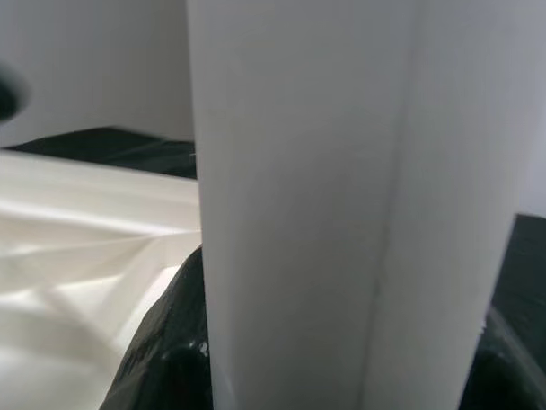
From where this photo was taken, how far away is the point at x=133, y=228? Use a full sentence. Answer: The camera sees the point at x=133, y=228 at a depth of 27.5 cm.
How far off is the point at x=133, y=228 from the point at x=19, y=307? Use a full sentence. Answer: Measured in 3D, the distance from the point at x=19, y=307 to the point at x=133, y=228 is 9.2 cm.
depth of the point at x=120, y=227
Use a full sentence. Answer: The camera sees the point at x=120, y=227 at a depth of 27.4 cm.
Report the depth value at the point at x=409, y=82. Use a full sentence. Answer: Along the camera's viewing axis, the point at x=409, y=82 is 4.3 cm out.
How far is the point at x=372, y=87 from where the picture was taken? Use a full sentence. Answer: Relative to the camera, the point at x=372, y=87 sits at a depth of 4.3 cm.
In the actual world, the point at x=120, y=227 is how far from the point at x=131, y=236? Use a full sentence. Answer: From the point at x=120, y=227 to the point at x=131, y=236 it is 1.3 cm.
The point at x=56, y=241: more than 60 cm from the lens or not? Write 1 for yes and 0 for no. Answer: 0
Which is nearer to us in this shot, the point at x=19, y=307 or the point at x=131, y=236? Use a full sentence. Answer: Of the two, the point at x=19, y=307 and the point at x=131, y=236, the one nearest the camera is the point at x=19, y=307.
